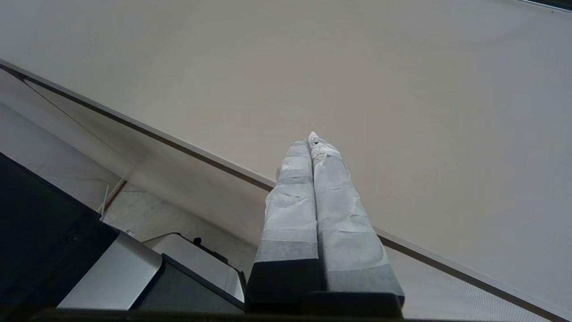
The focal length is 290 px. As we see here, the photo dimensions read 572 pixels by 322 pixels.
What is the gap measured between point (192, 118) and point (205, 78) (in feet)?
0.138

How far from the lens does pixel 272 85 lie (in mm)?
250

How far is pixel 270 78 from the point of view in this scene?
0.254 m

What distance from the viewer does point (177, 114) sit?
0.777ft

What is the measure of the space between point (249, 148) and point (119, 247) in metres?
0.175

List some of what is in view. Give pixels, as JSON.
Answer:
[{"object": "beige counter", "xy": [402, 90]}]

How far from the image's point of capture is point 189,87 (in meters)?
0.247

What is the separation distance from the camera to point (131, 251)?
0.920ft

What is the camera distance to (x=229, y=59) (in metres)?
0.263

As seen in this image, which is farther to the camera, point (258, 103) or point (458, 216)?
point (258, 103)

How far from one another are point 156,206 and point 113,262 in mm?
967

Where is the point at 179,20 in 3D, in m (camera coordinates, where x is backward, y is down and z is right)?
(-0.288, -0.143, -0.109)

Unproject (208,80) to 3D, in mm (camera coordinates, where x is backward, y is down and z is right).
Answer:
(-251, -72, -70)

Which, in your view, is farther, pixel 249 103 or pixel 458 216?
pixel 249 103

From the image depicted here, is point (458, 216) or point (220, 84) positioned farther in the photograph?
point (220, 84)

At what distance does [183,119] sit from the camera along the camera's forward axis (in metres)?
0.234

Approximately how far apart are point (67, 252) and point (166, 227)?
0.923m

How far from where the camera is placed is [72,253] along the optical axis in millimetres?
279
